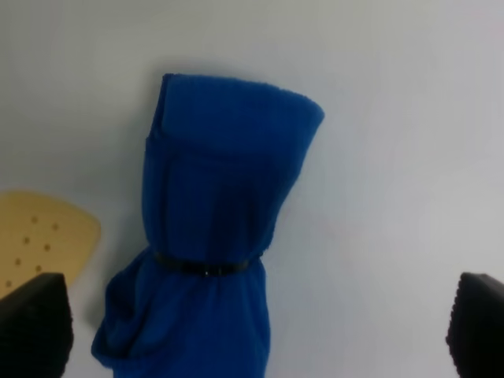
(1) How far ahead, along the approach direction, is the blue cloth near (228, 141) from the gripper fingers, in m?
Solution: 0.07
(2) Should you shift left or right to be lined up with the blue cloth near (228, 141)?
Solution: left
